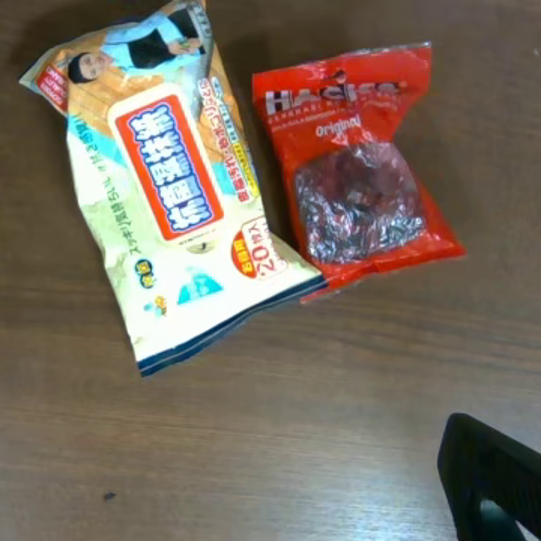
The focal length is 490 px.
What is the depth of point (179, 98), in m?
0.303
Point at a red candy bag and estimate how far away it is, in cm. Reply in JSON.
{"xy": [334, 102], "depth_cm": 32.3}
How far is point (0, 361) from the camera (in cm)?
33.4
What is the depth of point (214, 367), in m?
0.347
